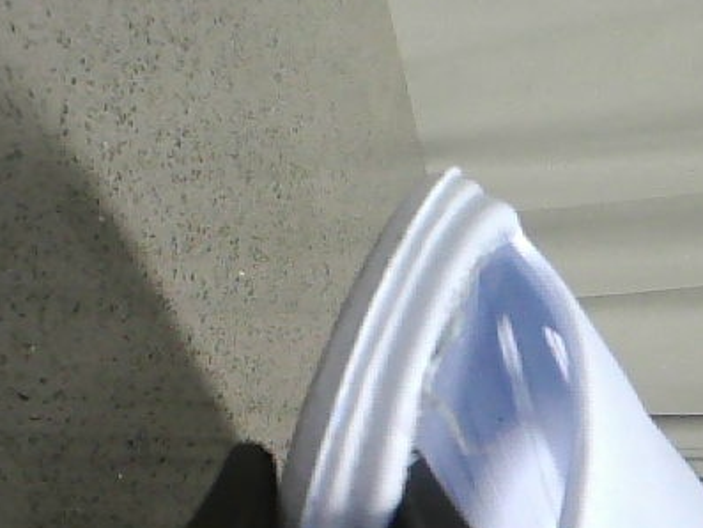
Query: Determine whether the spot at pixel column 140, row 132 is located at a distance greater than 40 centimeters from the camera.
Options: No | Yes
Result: No
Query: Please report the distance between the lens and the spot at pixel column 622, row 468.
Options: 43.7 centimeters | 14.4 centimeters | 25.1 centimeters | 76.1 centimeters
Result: 14.4 centimeters
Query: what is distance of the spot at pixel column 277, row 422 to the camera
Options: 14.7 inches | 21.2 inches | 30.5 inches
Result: 14.7 inches
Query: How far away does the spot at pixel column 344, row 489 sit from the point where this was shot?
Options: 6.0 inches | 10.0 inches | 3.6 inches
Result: 3.6 inches
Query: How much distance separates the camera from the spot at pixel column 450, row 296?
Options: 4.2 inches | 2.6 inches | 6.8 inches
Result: 4.2 inches
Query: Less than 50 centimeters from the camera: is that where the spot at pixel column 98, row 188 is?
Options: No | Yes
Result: Yes
